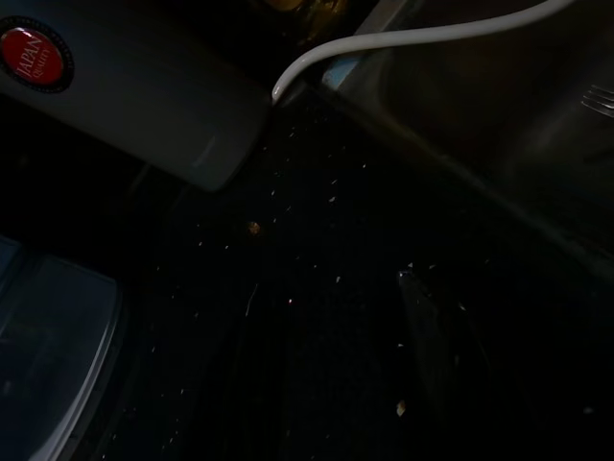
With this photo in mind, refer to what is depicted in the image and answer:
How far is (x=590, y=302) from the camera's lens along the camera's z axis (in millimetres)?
98

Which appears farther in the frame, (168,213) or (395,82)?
(168,213)

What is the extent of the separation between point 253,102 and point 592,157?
29.2 cm

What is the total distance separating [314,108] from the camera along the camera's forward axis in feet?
0.933

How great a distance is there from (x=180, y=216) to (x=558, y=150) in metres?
0.378

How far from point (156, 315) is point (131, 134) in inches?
6.12

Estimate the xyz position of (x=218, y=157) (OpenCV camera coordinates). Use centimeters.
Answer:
(-7.8, -5.9, 32.5)

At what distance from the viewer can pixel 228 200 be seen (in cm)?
33.3

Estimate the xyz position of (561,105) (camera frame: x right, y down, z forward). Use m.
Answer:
(0.228, -0.113, 0.356)

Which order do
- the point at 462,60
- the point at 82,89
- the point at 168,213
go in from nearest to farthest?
the point at 82,89 < the point at 462,60 < the point at 168,213

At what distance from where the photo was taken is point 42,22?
0.245m

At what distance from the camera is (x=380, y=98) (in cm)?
29.5

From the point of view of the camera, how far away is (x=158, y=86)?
0.286 metres

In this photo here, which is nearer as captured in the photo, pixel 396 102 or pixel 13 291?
pixel 396 102

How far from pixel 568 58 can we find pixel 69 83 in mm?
401

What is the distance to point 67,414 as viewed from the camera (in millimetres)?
339

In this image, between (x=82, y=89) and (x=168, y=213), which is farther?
(x=168, y=213)

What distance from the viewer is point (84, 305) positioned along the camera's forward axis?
0.385 m

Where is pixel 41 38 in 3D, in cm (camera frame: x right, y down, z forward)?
(-17.3, -12.1, 24.8)

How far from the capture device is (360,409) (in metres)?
0.131

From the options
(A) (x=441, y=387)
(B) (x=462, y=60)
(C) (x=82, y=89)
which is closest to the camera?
(A) (x=441, y=387)

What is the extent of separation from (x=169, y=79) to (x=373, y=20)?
174mm

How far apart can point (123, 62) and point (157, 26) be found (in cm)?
4.0
